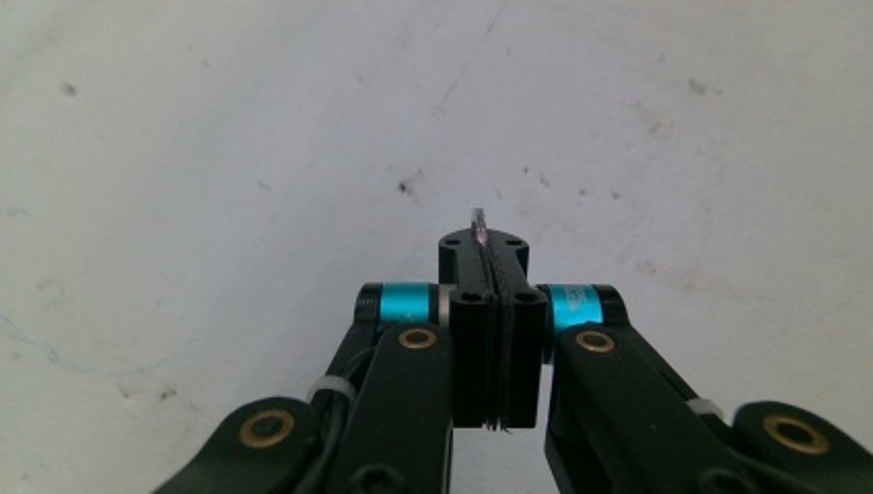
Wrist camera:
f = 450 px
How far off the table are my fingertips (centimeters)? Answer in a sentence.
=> To bring its tips level with the table, the hand must descend 5.8 centimetres.
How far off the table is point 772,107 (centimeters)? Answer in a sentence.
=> Relative to the table, the height of point 772,107 is 0.0 centimetres.
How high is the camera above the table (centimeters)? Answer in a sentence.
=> The camera is 16.6 centimetres above the table.
